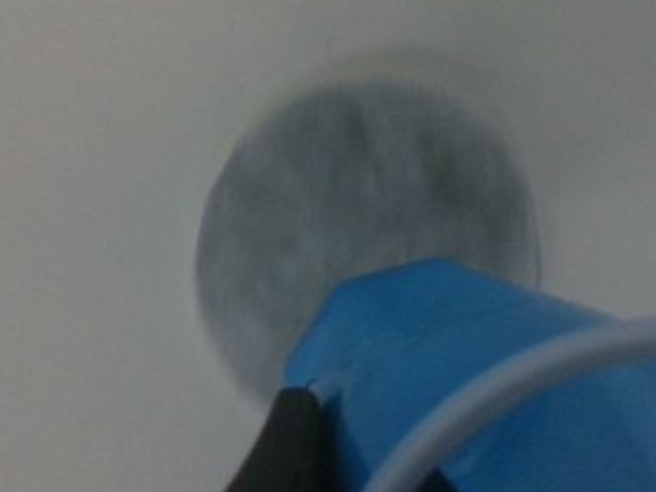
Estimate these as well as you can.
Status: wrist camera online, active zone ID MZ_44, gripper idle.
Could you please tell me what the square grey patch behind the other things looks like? It's round, not square, with mottled grey shading.
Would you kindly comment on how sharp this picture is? The picture is blurry and rather dim, with soft edges throughout.
Q: distance between the point seen at (342, 228) and the point seen at (539, 404)? Use centimetres. 6.5 cm
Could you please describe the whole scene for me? A round, mottled grey shape sits against a plain pale grey surface. In front of it, toward the lower right, is a blue object with a pale curved band across it. Something dark shows at the bottom edge.
Judging from the image, how far is the spot at (16, 265) from the spot at (607, 57)? Use centimetres. 16.4 cm
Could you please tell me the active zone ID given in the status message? The active zone ID is MZ_44.
Give the depth of the point seen at (539, 404) relative to the camera. Use centimetres. 18.7 cm
